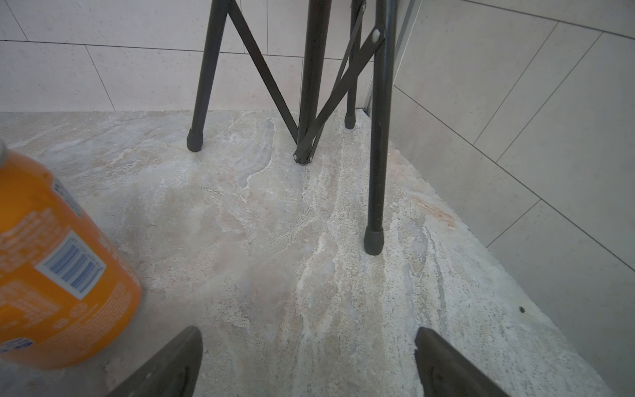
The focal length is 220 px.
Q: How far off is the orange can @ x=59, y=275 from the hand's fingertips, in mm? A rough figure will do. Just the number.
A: 120
